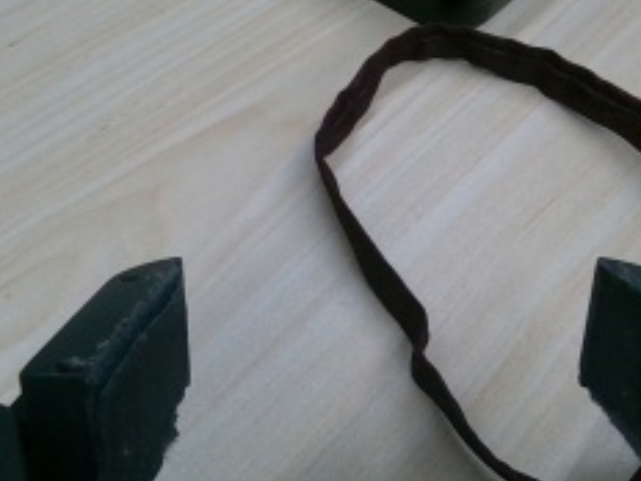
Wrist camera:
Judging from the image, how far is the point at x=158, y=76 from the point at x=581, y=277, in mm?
Straight line: 151 millimeters.
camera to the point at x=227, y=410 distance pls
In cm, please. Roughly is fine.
Estimated at 15 centimeters.
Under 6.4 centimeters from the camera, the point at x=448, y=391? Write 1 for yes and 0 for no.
0
